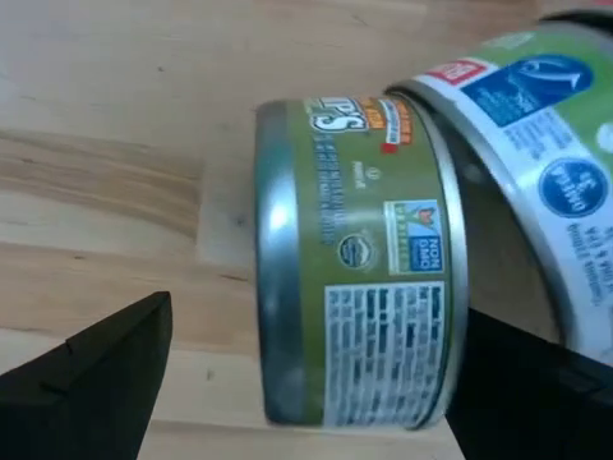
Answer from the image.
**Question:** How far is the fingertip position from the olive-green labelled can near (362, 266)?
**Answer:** That's about 0.043 m.

